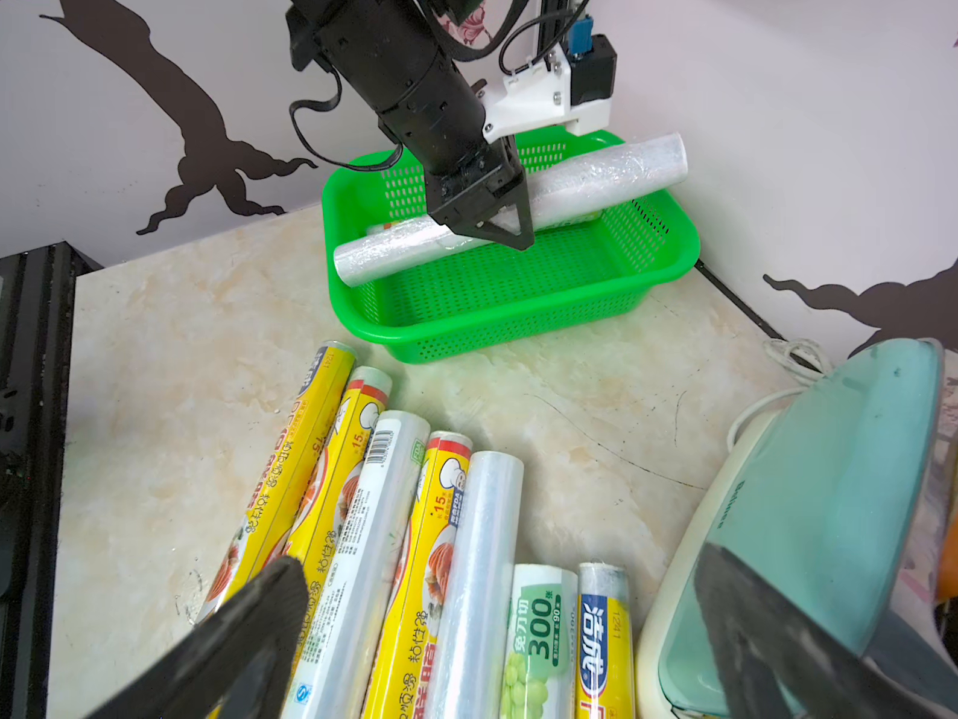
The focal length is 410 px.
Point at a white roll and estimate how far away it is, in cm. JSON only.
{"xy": [471, 645], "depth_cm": 27.2}
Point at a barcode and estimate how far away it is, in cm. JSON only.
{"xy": [382, 438], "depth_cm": 34.5}
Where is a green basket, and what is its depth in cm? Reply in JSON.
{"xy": [443, 325], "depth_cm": 36.5}
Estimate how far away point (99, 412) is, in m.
0.40
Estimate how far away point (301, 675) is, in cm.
25.8
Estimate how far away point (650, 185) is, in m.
0.33
